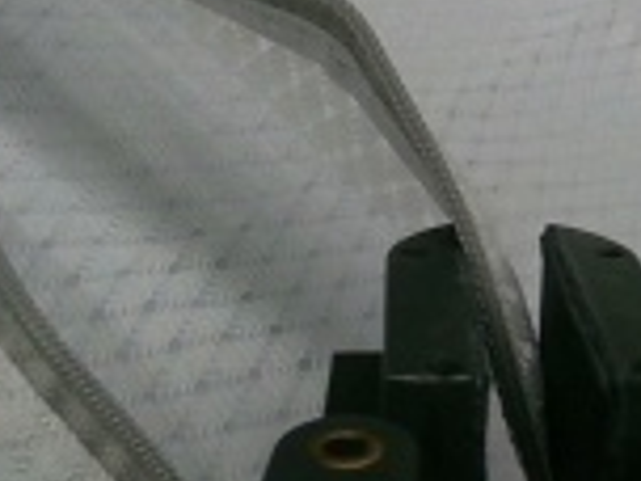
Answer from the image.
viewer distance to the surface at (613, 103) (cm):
16.6
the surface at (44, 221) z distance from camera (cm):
12.3
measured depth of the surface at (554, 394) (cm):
8.4
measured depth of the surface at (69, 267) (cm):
12.5
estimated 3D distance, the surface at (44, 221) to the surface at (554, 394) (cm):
7.1
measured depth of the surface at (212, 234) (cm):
12.7
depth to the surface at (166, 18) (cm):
14.3
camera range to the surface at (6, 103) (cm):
13.0
